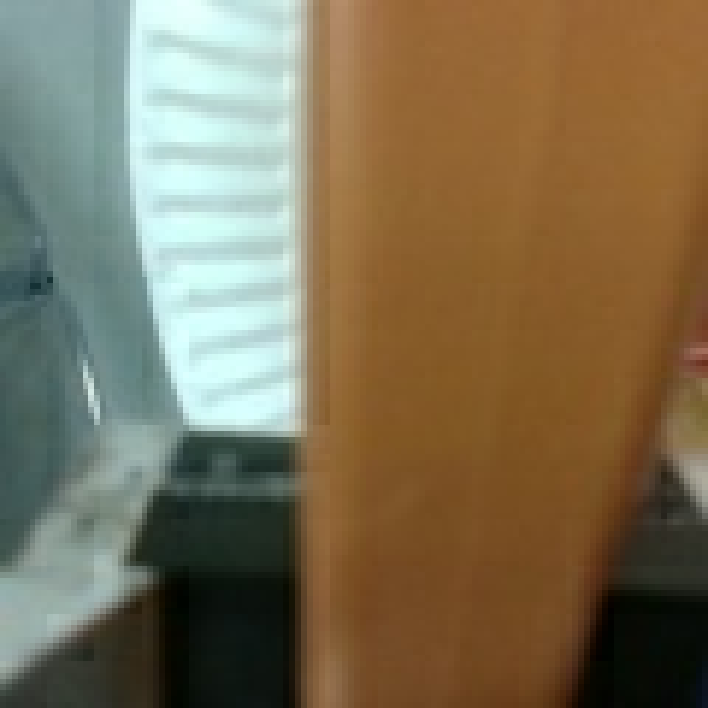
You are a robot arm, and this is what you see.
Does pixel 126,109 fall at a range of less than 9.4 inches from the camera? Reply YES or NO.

YES

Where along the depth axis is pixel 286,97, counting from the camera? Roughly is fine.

6 inches

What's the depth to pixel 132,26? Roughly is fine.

6 inches

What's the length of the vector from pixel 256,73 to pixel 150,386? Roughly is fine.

3 inches

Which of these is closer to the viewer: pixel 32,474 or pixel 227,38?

Pixel 227,38

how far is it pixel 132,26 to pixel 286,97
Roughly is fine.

1 inch

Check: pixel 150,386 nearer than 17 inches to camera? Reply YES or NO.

YES

